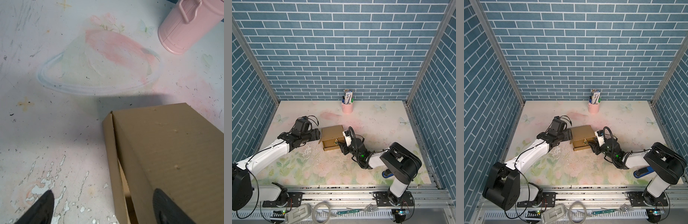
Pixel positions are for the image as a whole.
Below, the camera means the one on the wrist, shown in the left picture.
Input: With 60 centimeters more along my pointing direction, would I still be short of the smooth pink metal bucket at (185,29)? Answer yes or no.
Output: No.
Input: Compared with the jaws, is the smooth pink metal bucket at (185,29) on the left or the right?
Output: Right.
